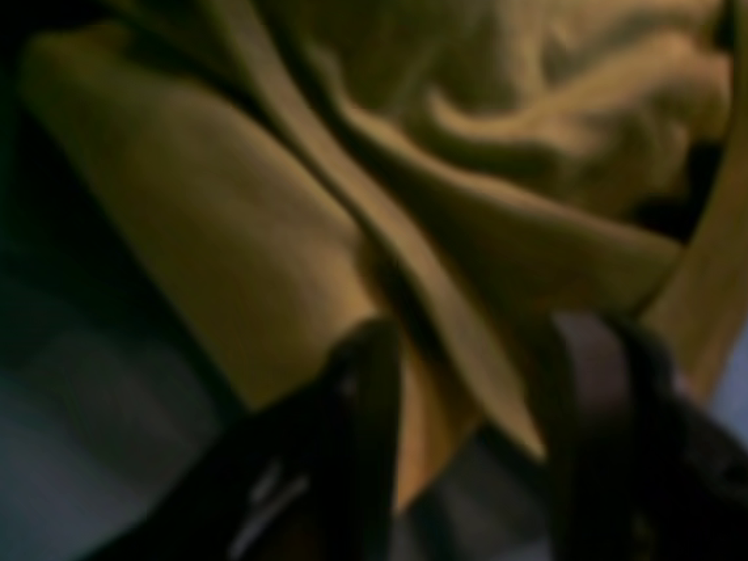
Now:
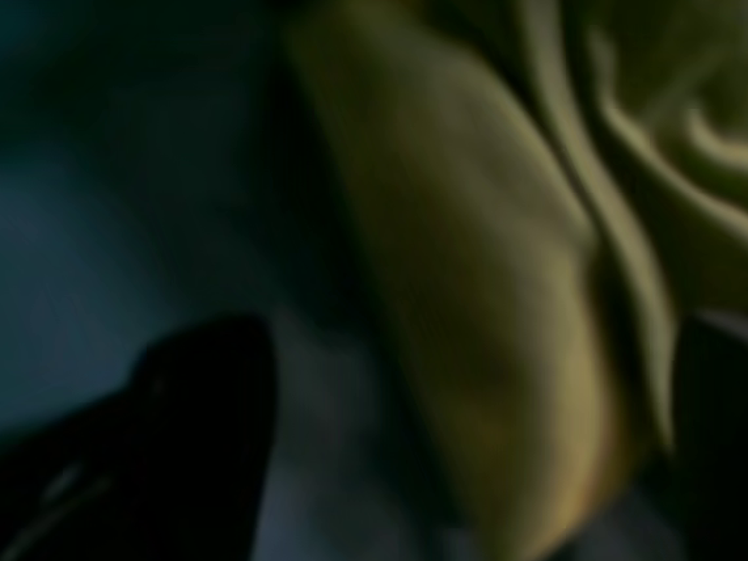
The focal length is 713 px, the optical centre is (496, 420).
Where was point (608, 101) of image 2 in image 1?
[344, 103]
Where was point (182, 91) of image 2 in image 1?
out of view
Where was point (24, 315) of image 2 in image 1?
out of view
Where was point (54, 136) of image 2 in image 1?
out of view
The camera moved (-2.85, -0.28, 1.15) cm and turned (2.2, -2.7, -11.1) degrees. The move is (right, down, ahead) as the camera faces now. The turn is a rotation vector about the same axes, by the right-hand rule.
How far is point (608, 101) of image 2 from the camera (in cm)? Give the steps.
Match in image 1: (344, 103)
Lens distortion: small
Corrected for the turn = (344, 103) rotated by (-2.2, 2.7, 11.1) degrees = (440, 118)
Disparity in x = 440 − 608 = -168 px
Pixels from centre = 440 − 496 = -56 px
Depth = (focal length × move right − pixels from centre × move ahead) ÷ disparity = (713 × (-2.85) − (-56) × 1.15) ÷ (-168) = (-2032.05 − (-64.4)) ÷ (-168) = -1967.65 ÷ (-168) = 11.7 cm
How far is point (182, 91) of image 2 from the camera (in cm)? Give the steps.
Match in image 1: out of view, so can't triangulate
Depth by eye ≈ 11.8 cm
